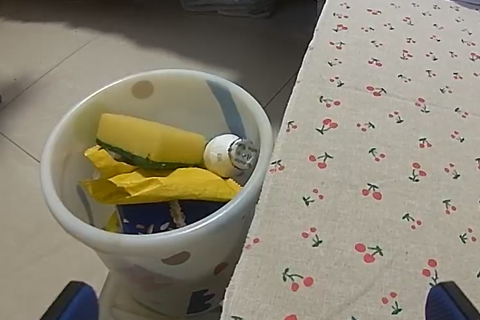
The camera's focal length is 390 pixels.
Which side of the floral cloth near x=466, y=138 would you tap to send it toward the middle of the picture, right or left?
Answer:
right
To move the yellow sponge near x=147, y=144 toward the middle of the image, do I slide it right or left?
Answer:
right
